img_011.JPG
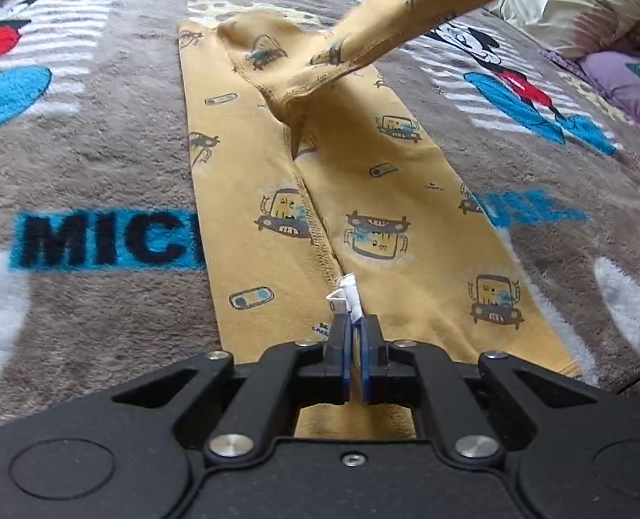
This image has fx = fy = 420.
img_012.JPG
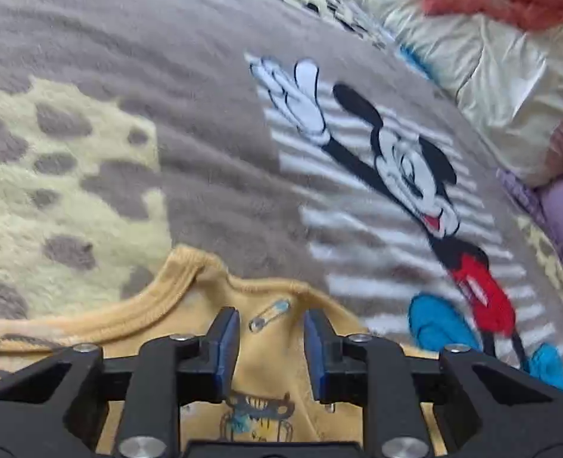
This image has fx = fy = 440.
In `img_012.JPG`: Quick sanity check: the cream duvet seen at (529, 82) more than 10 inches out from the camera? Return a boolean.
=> True
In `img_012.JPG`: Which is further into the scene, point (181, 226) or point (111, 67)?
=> Point (111, 67).
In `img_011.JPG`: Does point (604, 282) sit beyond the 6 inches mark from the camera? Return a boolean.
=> True
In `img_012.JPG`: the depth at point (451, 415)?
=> 3.3 inches.
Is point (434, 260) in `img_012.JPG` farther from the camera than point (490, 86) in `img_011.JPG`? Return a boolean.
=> False
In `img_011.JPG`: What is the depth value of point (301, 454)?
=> 2.5 inches.
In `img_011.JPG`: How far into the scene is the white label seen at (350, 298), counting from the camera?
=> 6.5 inches.
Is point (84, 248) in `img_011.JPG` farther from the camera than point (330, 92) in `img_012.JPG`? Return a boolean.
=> False
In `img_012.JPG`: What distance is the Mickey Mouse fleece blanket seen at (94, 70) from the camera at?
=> 8.6 inches.
